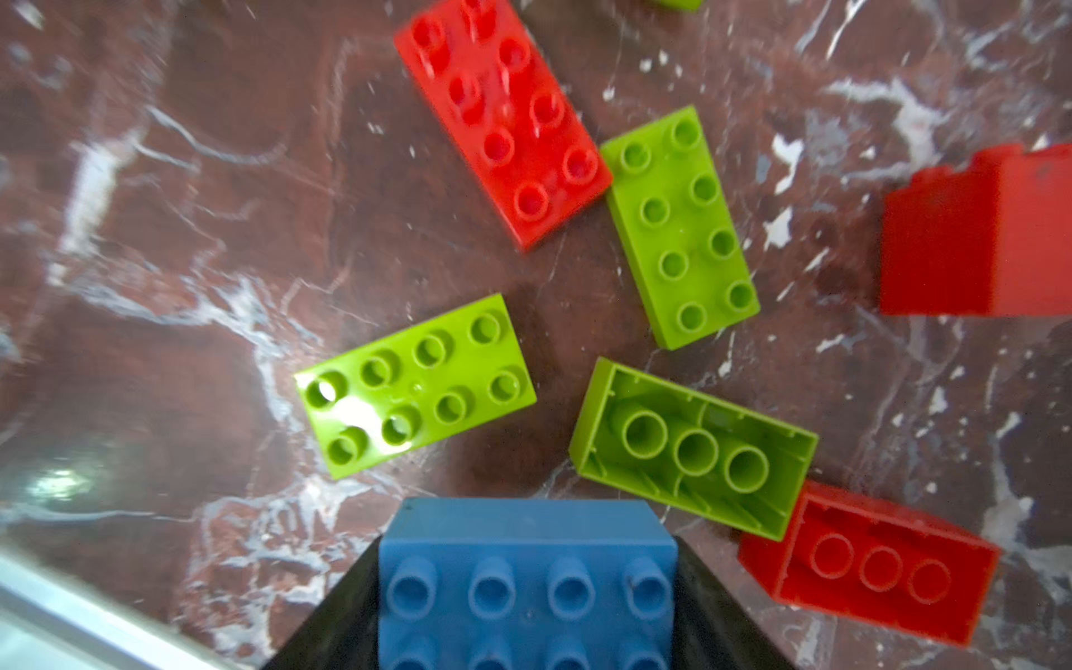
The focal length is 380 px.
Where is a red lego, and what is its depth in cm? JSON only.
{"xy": [470, 57], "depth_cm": 10.3}
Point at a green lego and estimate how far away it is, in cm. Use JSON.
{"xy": [668, 203], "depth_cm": 11.1}
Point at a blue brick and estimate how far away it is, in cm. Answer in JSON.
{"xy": [519, 584], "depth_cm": 7.6}
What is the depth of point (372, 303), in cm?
12.6
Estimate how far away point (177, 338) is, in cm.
12.5
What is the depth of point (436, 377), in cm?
10.8
